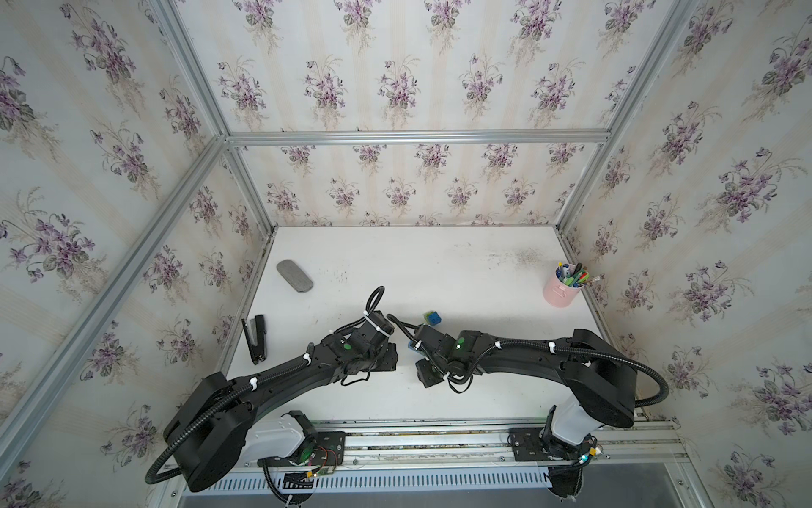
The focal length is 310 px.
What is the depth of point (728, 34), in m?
0.657
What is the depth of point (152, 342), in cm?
71.3
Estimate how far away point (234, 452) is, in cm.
43.1
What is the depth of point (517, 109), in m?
0.934
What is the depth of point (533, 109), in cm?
93.3
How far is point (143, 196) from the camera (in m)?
0.681
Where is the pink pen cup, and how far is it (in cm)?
(557, 293), 94.5 cm
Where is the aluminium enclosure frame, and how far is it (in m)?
(77, 348), 0.504 m
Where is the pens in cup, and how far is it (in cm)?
(567, 274), 96.3 cm
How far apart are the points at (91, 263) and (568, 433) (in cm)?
95.5
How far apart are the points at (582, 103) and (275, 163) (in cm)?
98.3
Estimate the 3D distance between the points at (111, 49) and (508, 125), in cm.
96.8
